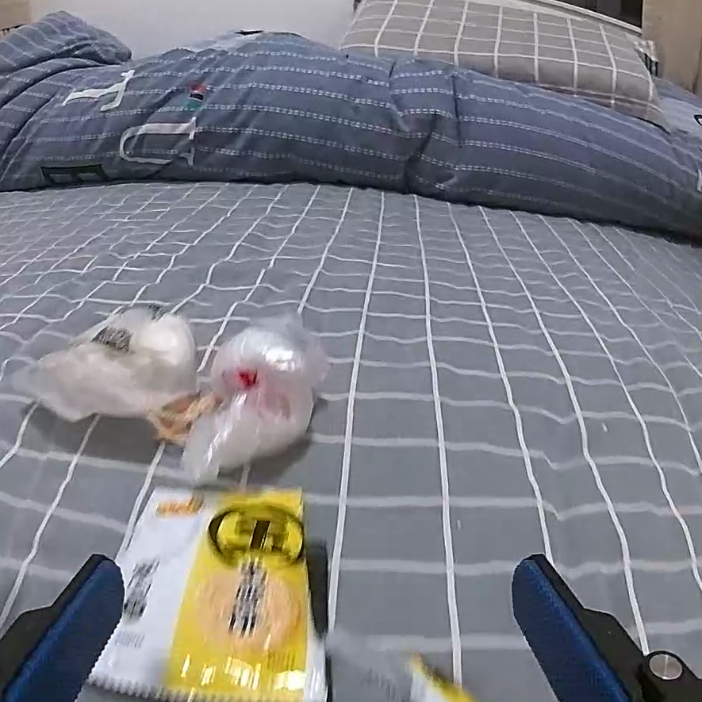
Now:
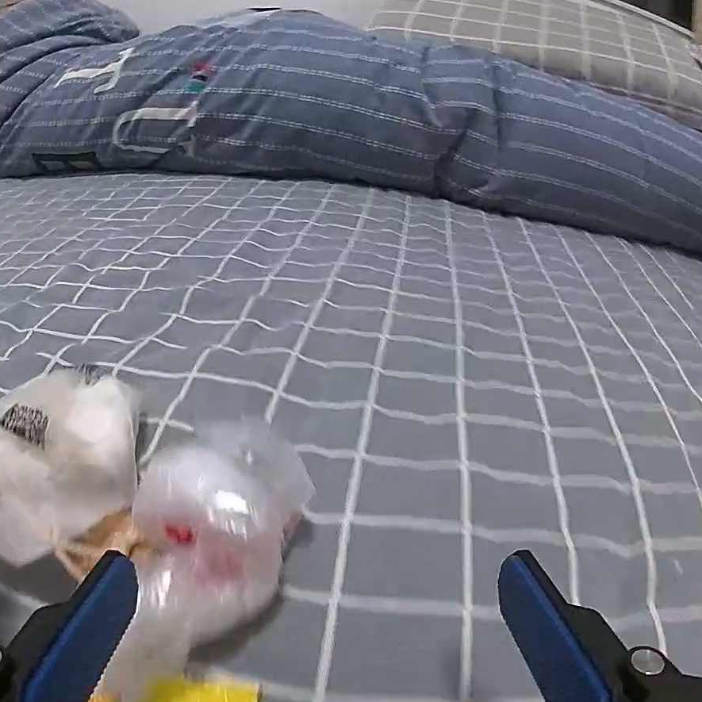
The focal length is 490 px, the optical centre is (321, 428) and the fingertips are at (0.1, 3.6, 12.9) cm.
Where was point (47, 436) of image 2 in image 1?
[131, 348]
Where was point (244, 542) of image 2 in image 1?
[292, 379]
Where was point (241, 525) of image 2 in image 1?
[291, 365]
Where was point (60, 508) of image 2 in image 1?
[147, 392]
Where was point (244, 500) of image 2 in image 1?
[291, 352]
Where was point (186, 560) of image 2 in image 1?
[251, 398]
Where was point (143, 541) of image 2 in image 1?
[214, 404]
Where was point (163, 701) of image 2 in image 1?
[236, 503]
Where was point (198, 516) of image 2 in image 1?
[261, 362]
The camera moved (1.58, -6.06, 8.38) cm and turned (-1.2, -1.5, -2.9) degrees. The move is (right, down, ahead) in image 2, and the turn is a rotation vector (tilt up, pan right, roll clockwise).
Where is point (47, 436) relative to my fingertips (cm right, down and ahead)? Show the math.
Match in image 1: (131, 348)
Lens distortion: too large to triangulate
Estimated depth ~ 17.8 cm
Right of the camera ~ -11.2 cm
Down from the camera ~ 0.3 cm
Offset = (right, down, depth) - fingertips = (-11.2, 0.3, 17.8) - (0.1, 3.6, 12.9) = (-11.3, -3.3, 4.9) cm
Between the fingers? no
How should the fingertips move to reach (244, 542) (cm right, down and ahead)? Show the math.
Match in image 1: (292, 379)
Lens distortion: small
Corrected for the turn = (292, 379) rotated by (1.2, 1.5, 2.9) degrees = (308, 368)
Parallax in y = 368 - 542 = -174 px
Pixels from centre = 368 - 428 = -60 px
Depth = (focal length * move down - pixels from centre * move ahead) / parallax = (490 * (-6.06) - (-60) * 8.38) / (-174) = (-2969.4 - (-502.8)) / (-174) = -2466.6 / (-174) = 14.2 cm
Right of the camera = (x - centre x) * depth / focal length = (244 - 321) * 14.2 / 490 = -2.2 cm
Down from the camera = (y - centre y) * depth / focal length = (542 - 428) * 14.2 / 490 = 3.3 cm
Offset = (right, down, depth) - fingertips = (-2.2, 3.3, 14.2) - (0.1, 3.6, 12.9) = (-2.3, -0.3, 1.3) cm
Between the fingers? maybe
